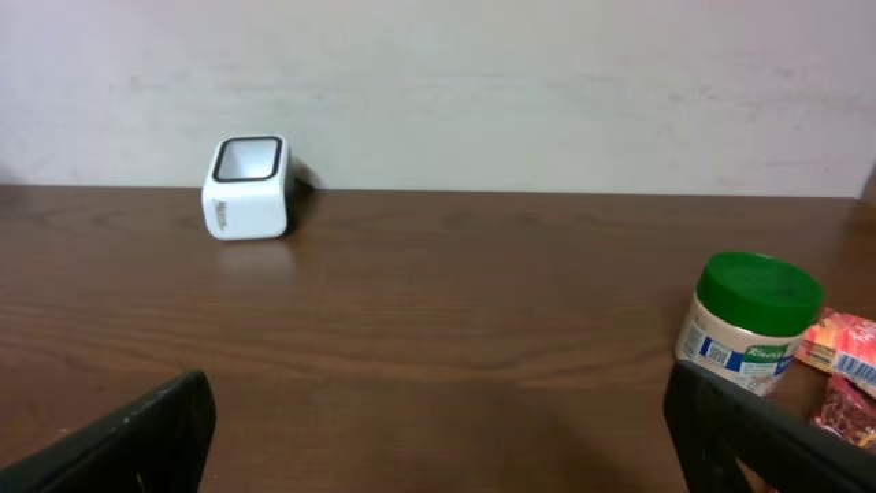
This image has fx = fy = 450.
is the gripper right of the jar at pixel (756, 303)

no

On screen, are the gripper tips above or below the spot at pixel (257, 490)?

above

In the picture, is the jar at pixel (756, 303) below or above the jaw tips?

above

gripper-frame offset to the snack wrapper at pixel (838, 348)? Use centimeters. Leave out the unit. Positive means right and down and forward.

[29.0, 12.8, 18.8]

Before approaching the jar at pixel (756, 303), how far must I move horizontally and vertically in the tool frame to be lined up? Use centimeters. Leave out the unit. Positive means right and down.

[19.7, 7.4]

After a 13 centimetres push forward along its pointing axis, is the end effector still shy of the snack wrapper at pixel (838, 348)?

yes

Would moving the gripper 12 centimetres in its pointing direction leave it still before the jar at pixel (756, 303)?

yes

